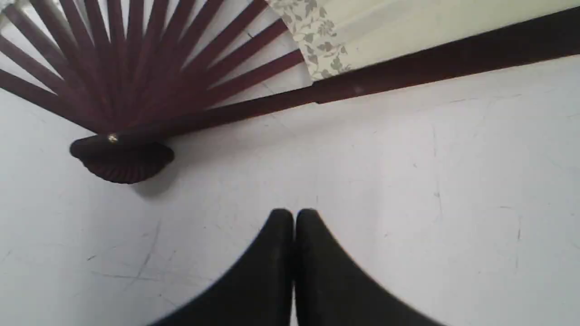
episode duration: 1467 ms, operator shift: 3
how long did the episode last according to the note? 1467 ms
How far does point (497, 47) sit from the pivot at (120, 153) in cm? Leave out the unit. 22
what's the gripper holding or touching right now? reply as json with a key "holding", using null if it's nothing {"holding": null}
Check: the pivot at (120, 153) nearer than 50 cm to camera? Yes or no? yes
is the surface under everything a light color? yes, it's a whitish surface.
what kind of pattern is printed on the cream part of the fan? a leafy, floral-looking print
